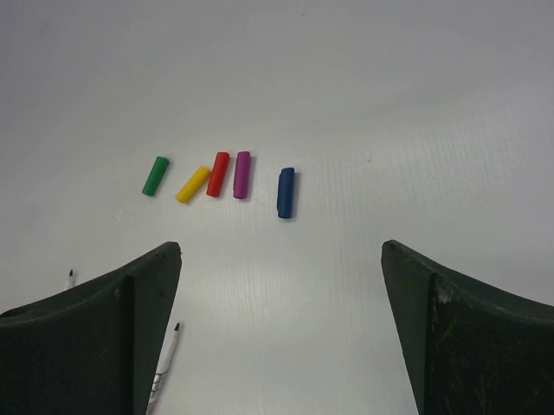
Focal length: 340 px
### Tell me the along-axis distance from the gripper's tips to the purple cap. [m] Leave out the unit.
0.146

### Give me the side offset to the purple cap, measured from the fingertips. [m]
left by 0.033

